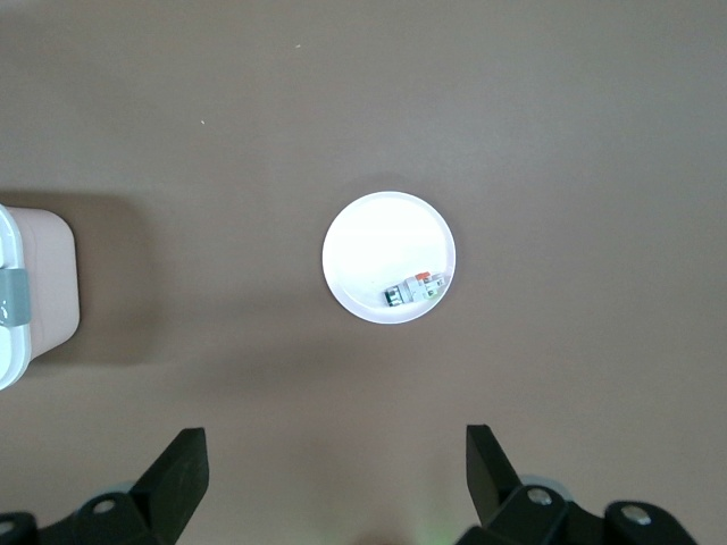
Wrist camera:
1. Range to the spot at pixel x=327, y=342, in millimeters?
645 mm
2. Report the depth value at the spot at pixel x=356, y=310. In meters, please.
0.626 m
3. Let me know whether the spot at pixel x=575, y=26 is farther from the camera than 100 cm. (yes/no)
No
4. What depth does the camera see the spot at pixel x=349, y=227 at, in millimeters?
615 mm
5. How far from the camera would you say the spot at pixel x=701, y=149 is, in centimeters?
59.6 cm
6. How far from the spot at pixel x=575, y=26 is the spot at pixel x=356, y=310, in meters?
0.483 m
